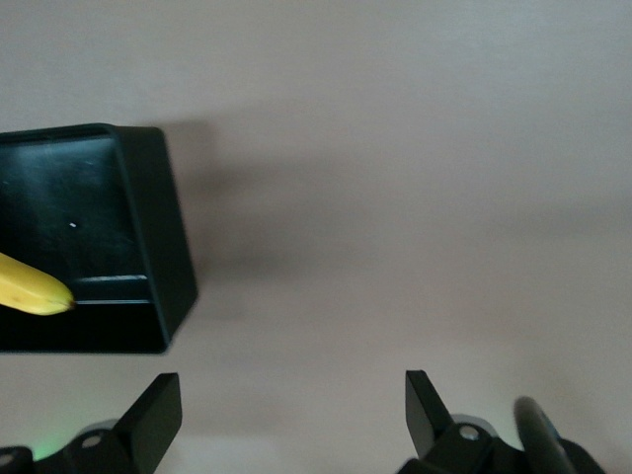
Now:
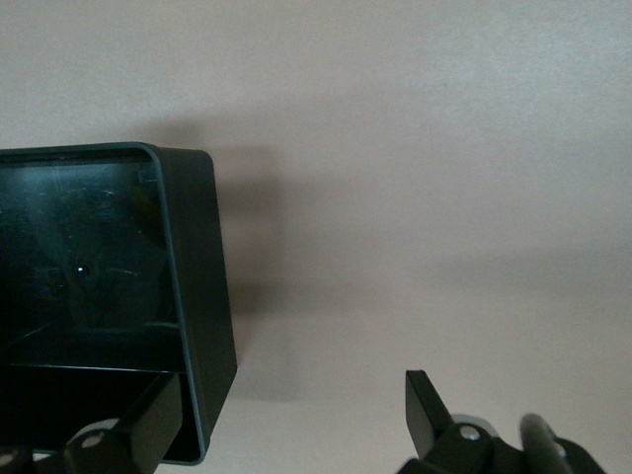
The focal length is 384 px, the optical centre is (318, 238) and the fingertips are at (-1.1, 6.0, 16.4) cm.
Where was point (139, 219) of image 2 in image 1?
[114, 183]
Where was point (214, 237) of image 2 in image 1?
[170, 198]
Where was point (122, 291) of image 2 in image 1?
[107, 240]
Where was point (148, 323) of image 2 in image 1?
[128, 266]
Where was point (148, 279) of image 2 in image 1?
[125, 230]
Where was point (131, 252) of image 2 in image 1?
[111, 209]
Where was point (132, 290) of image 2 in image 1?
[114, 239]
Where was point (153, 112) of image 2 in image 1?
[119, 100]
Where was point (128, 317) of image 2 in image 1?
[111, 260]
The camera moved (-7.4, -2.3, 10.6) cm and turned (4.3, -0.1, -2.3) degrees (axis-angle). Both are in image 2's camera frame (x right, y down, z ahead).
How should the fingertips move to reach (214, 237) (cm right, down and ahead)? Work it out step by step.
In image 1: (170, 198)
Lens distortion: small
Without the rotation = (170, 198) rotated by (-4.3, 0.1, 2.3) degrees = (173, 221)
Shift in x = 173 - 214 = -41 px
Pixels from centre = 173 - 318 = -145 px
Depth = (focal length * move right - pixels from centre * move ahead) / shift = (384 * (-7.4) - (-145) * 10.6) / (-41) = (-2841.6 - (-1537)) / (-41) = -1304.6 / (-41) = 31.8 cm
Right of the camera = (x - centre x) * depth / focal length = (214 - 318) * 31.8 / 384 = -8.6 cm
Down from the camera = (y - centre y) * depth / focal length = (237 - 238) * 31.8 / 384 = -0.1 cm
From the fingertips = (right, down, depth) - fingertips = (-8.6, -0.1, 31.8) - (-1.1, 6.0, 16.4) = (-7.5, -6.1, 15.4) cm
Is that point where the fingertips would close? no
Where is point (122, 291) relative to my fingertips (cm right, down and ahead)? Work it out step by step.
In image 1: (107, 240)
Lens distortion: small
Without the rotation = (107, 240) rotated by (-4.3, 0.1, 2.3) degrees = (107, 260)
Shift in y = 260 - 291 = -31 px
Pixels from centre = 260 - 238 = 22 px
Depth = (focal length * move down - pixels from centre * move ahead) / shift = (384 * (-2.3) - 22 * 10.6) / (-31) = (-883.2 - 233.2) / (-31) = -1116.4 / (-31) = 36.0 cm
Right of the camera ~ -18.5 cm
Down from the camera ~ 5.1 cm
From the fingertips = (right, down, depth) - fingertips = (-18.5, 5.1, 36.0) - (-1.1, 6.0, 16.4) = (-17.4, -0.9, 19.6) cm
Is that point where the fingertips would close? no
